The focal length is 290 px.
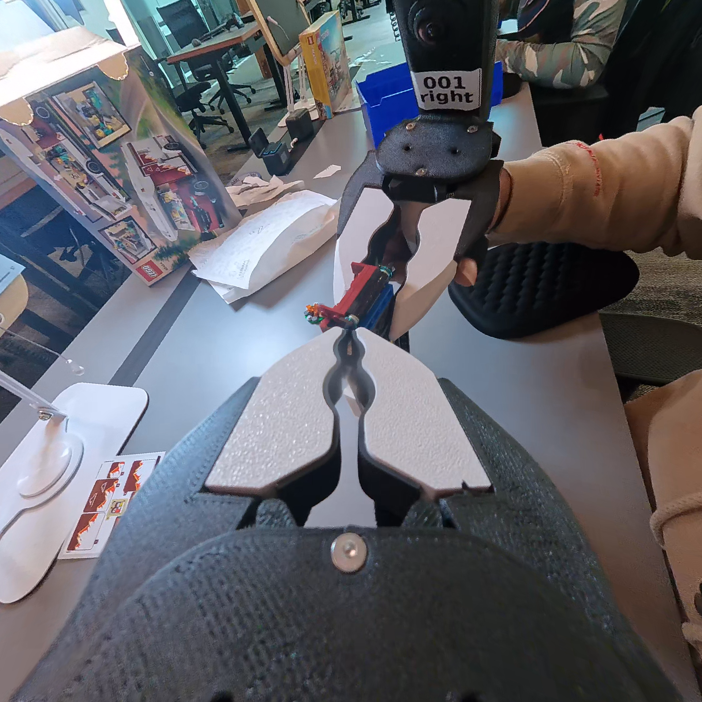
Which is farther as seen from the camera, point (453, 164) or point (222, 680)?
point (453, 164)

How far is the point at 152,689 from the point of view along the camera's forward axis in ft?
0.121

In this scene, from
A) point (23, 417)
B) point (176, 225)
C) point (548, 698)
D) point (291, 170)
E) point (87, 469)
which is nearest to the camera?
point (548, 698)

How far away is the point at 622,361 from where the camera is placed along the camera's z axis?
0.345 m

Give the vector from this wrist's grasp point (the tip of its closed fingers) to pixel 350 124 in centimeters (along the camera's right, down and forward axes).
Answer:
(0.0, -65.0, 71.3)

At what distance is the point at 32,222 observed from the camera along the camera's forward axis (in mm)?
1549

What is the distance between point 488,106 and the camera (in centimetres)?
18.6

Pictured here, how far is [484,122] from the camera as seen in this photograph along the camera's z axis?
0.602 ft

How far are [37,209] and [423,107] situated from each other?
223.5cm

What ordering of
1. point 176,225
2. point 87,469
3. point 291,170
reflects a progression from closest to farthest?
point 87,469 → point 176,225 → point 291,170

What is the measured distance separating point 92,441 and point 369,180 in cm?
43.7

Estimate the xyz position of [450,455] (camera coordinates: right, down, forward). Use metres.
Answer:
(0.024, 0.025, 0.071)

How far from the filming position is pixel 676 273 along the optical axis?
3.691ft

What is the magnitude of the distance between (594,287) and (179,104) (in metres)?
4.486

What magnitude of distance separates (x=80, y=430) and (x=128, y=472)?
115 mm

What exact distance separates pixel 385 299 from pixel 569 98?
0.972 meters

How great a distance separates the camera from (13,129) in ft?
1.177

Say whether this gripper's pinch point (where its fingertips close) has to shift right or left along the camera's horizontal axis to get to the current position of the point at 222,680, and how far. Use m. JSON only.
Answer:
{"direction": "left", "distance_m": 0.016}

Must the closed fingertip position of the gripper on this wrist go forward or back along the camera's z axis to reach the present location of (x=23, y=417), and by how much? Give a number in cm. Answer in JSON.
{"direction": "forward", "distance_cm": 27.9}

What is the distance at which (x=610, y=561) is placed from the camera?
8.03 inches

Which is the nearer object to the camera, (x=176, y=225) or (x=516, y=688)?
(x=516, y=688)

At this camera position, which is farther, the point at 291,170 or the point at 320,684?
the point at 291,170

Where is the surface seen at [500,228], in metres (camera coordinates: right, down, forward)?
(0.132, -0.108, 0.259)

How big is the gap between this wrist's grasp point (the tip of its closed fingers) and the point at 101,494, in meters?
0.365

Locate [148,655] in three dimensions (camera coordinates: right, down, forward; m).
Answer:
(-0.027, 0.040, 0.039)

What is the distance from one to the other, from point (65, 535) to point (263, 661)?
41.7 cm

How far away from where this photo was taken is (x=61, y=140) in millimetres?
387
